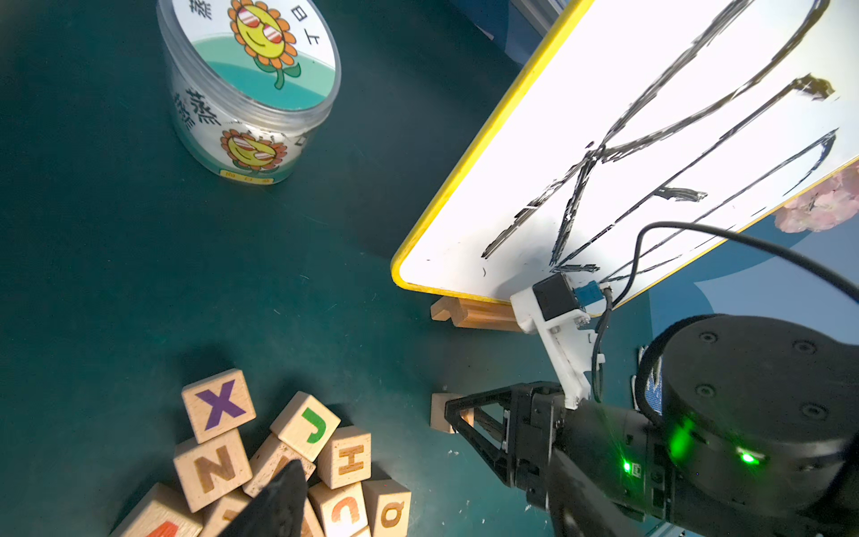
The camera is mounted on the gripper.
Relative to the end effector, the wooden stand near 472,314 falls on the right.
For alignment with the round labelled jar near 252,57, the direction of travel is left.
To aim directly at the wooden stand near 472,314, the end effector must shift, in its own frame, down.
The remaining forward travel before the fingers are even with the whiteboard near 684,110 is 12.7 centimetres.
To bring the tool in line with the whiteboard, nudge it right.
